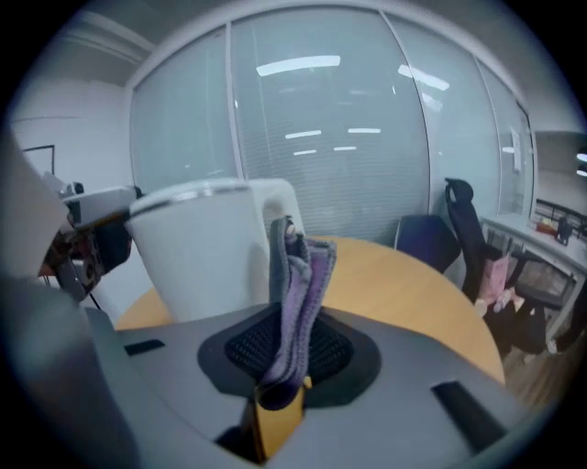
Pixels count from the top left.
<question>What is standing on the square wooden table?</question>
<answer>The table has a rounded edge rather than being square, and a large white container with a handle is standing on it.</answer>
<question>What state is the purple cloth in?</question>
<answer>Folded and held upright</answer>
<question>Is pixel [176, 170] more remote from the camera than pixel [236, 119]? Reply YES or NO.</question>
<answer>YES.</answer>
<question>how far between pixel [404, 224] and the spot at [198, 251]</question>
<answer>Approximately 859mm.</answer>
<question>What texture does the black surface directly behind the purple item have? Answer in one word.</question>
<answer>Mesh</answer>
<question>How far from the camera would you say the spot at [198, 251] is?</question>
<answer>Approximately 92mm.</answer>
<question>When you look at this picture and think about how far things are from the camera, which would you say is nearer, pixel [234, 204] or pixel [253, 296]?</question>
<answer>Pixel [234, 204].</answer>
